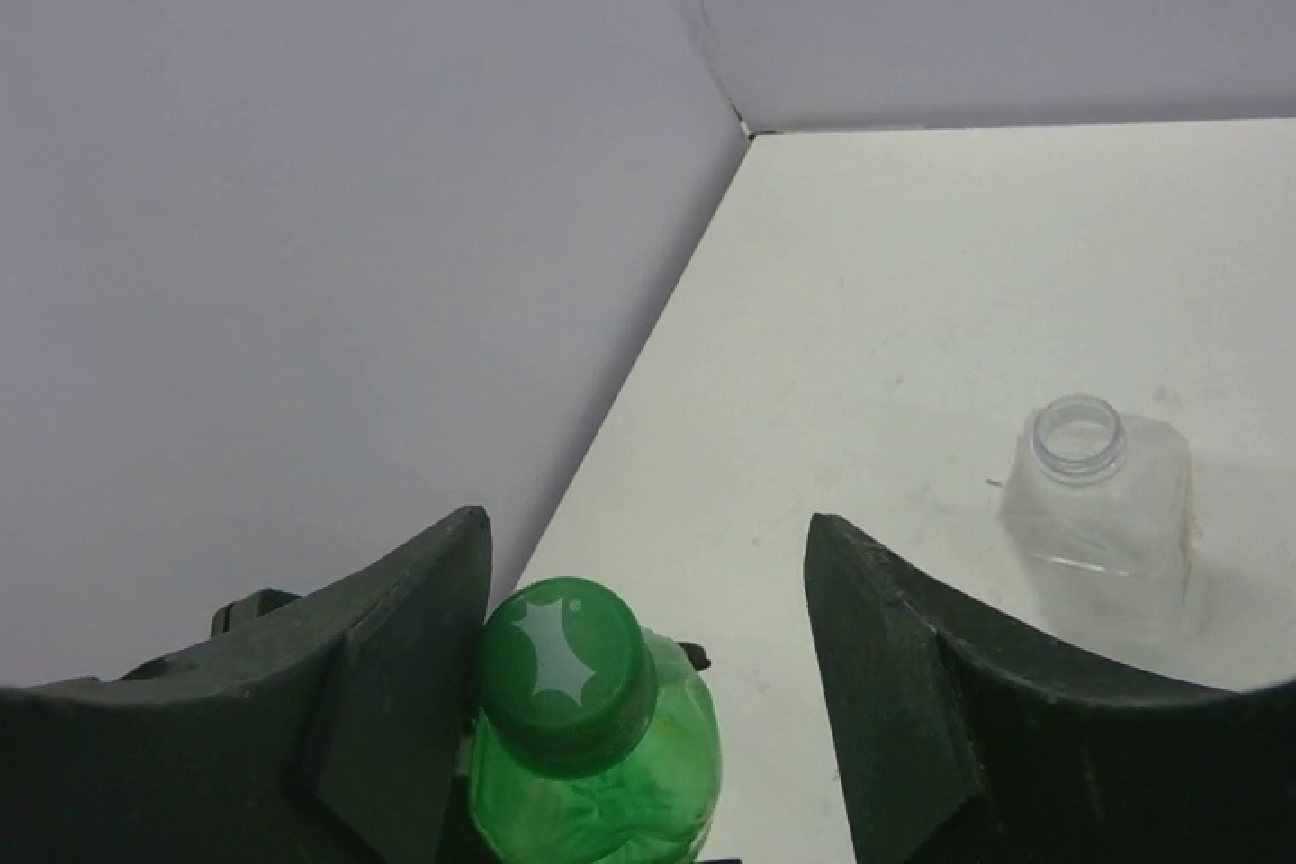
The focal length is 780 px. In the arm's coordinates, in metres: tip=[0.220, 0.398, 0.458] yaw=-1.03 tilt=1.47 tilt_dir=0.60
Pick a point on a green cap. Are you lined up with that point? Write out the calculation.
Green cap: at (564, 661)
Spot straight below the gripper: (1023, 807)
Gap right in the image ≈ -0.008 m
Gap up in the image ≈ -0.028 m, after correcting for the viewing angle (in raw pixels, the point is above the landing spot)
Image right, in the arm's axes = (cos(yaw), sin(yaw)) = (cos(-1.03), sin(-1.03)) = (0.515, -0.857)
Image up, in the arm's axes = (-sin(yaw), cos(yaw)) = (0.857, 0.515)
Move = gap right · image right + gap up · image up = -0.008 · (0.515, -0.857) + (-0.028) · (0.857, 0.515) = (-0.028, -0.008) m
Goal = tip + move = (0.220, 0.398) + (-0.028, -0.008) = (0.192, 0.390) m
Distance to move = √((-0.028)² + (-0.008)²) = 0.029 m
Lined up (within 0.02 m)? 0.029 ≥ 0.02, so no
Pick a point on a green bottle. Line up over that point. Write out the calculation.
Green bottle: at (596, 747)
Spot straight below the gripper: (1023, 807)
Gap right in the image ≈ -0.007 m
Gap up in the image ≈ -0.040 m, after correcting for the viewing angle (in raw pixels, the point is above the landing spot)
Image right, in the arm's axes = (cos(yaw), sin(yaw)) = (cos(-1.03), sin(-1.03)) = (0.515, -0.857)
Image up, in the arm's axes = (-sin(yaw), cos(yaw)) = (0.857, 0.515)
Move = gap right · image right + gap up · image up = -0.007 · (0.515, -0.857) + (-0.040) · (0.857, 0.515) = (-0.038, -0.015) m
Goal = tip + move = (0.220, 0.398) + (-0.038, -0.015) = (0.182, 0.383) m
Distance to move = √((-0.038)² + (-0.015)²) = 0.041 m
Lined up already (within 0.02 m)? 0.041 ≥ 0.02, so no
